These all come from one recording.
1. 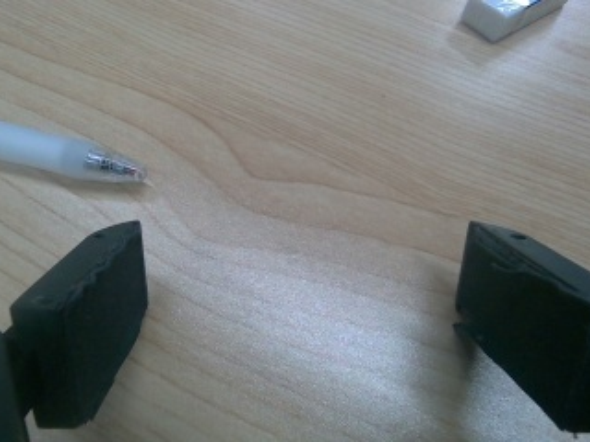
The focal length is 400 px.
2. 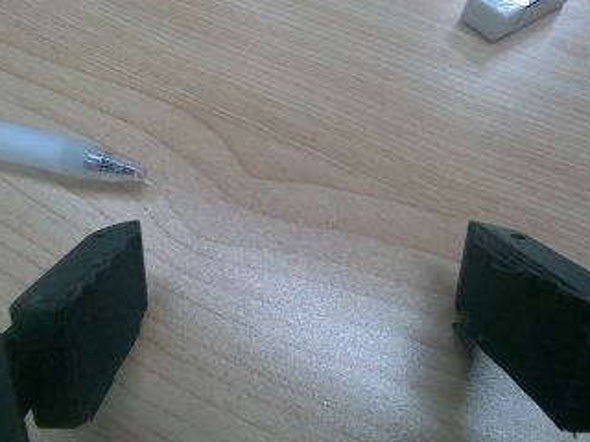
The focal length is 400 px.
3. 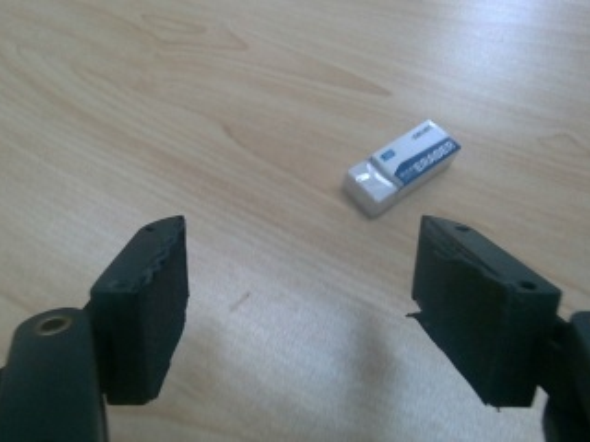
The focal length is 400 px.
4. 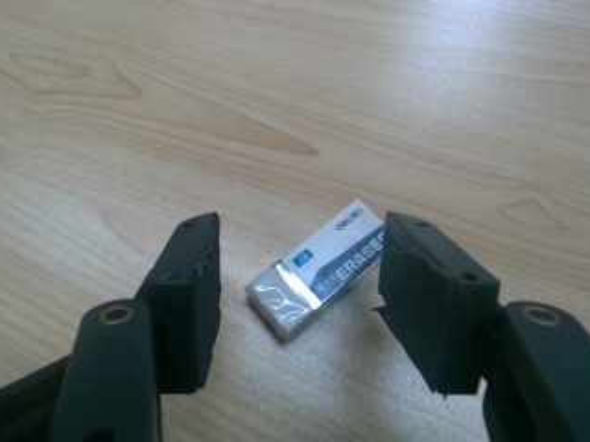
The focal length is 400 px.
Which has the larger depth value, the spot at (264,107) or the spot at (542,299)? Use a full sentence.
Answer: Ranking the spot at (264,107) and the spot at (542,299) by depth, the farther comes out as the spot at (264,107).
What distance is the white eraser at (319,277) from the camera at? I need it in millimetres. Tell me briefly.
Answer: The depth of the white eraser at (319,277) is 111 mm.
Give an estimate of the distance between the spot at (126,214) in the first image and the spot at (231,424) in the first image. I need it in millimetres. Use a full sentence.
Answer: The estimated distance from the spot at (231,424) in the first image to the spot at (126,214) in the first image is 63 mm.
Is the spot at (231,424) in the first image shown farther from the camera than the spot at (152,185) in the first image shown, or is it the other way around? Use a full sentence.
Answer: From the camera's viewpoint, the farther of the spot at (231,424) in the first image shown and the spot at (152,185) in the first image shown is the spot at (152,185) in the first image shown.
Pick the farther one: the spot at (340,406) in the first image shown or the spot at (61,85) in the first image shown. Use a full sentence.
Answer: Between the spot at (340,406) in the first image shown and the spot at (61,85) in the first image shown, the one lying at greater depth is the spot at (61,85) in the first image shown.
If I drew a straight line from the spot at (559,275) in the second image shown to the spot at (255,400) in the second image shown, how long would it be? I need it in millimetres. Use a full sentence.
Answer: From the spot at (559,275) in the second image shown to the spot at (255,400) in the second image shown it is 66 mm.
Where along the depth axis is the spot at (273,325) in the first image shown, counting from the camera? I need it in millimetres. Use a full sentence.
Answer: The spot at (273,325) in the first image shown sits 100 mm from the camera.
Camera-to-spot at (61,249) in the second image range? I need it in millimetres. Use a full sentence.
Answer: The distance between the lens and the spot at (61,249) in the second image is 106 mm.
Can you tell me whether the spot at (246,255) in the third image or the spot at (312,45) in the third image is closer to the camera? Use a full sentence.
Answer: For the spot at (246,255) in the third image versus the spot at (312,45) in the third image, closer to the camera is the spot at (246,255) in the third image.
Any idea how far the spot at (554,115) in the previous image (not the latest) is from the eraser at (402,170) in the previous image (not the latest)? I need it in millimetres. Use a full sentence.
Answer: In the real scene, the spot at (554,115) in the previous image (not the latest) and the eraser at (402,170) in the previous image (not the latest) are separated by 85 mm, point to point.
